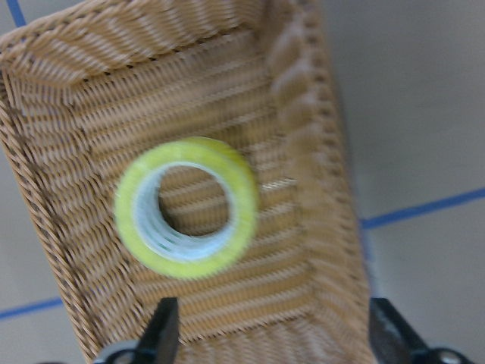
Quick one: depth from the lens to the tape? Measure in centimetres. 28.3
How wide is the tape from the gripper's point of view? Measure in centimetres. 11.1
